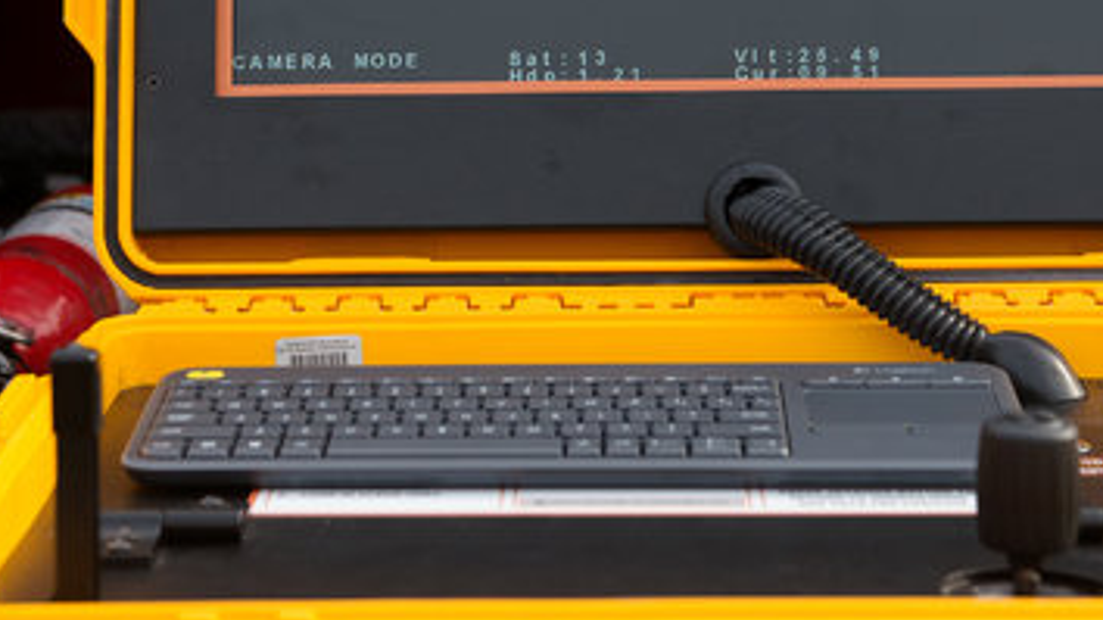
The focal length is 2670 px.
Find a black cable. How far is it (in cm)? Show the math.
Location: (877, 281)
Endpoints: (711, 185), (1079, 400)
Span in the image = sqrt((1079 - 711)**2 + (400 - 185)**2) = 426 px
Physical span ~ 18.1 cm
Depth = focal length * physical span / span in the image = 2670 * 18.1 / 426 = 113.4 cm
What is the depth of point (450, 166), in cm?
119.1
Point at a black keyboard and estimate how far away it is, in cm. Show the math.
Location: (568, 428)
Endpoints: (132, 440), (1011, 409)
Span in the image = sqrt((1011 - 132)**2 + (440 - 409)**2) = 880 px
Physical span ~ 34.4 cm
Depth = focal length * physical span / span in the image = 2670 * 34.4 / 880 = 104.4 cm
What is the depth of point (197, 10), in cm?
119.8
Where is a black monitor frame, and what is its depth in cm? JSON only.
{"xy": [768, 126], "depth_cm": 119.0}
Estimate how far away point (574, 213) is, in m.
1.191
